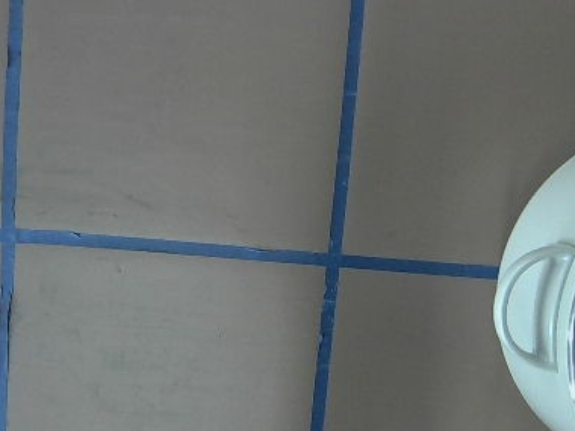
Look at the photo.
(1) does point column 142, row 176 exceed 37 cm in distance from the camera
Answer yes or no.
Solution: Yes
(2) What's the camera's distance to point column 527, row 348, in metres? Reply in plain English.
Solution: Looking through the camera, point column 527, row 348 is about 0.425 m away.
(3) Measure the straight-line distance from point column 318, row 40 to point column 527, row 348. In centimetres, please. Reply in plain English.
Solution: The estimated distance from point column 527, row 348 to point column 318, row 40 is 25.0 cm.
